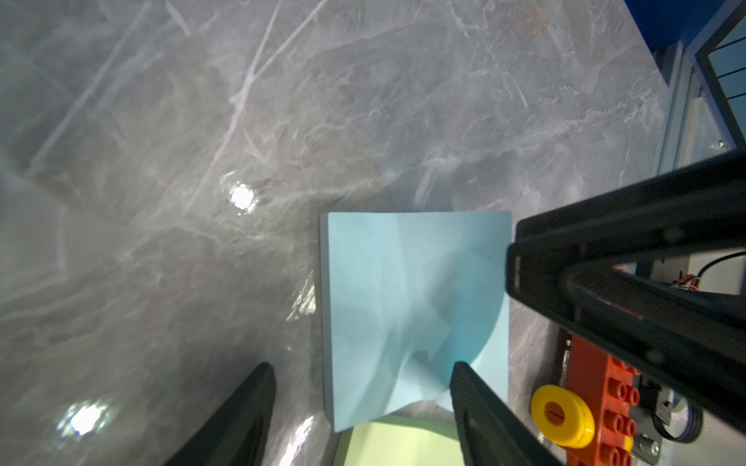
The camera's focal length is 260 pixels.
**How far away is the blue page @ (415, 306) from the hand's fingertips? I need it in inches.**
around 1.3in

